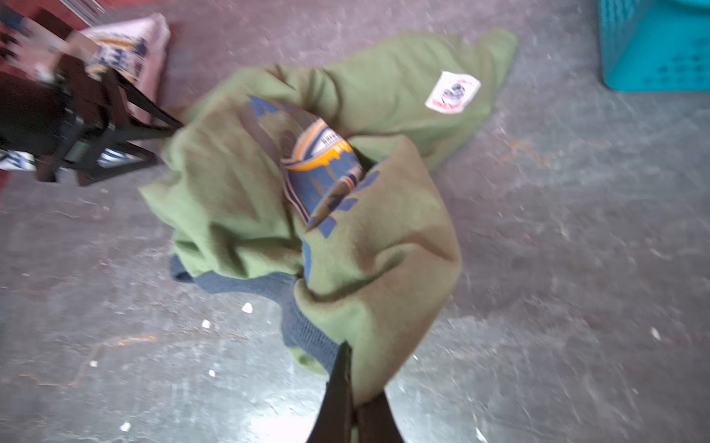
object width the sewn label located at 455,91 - 3.9cm.
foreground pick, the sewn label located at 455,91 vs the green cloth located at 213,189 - The green cloth.
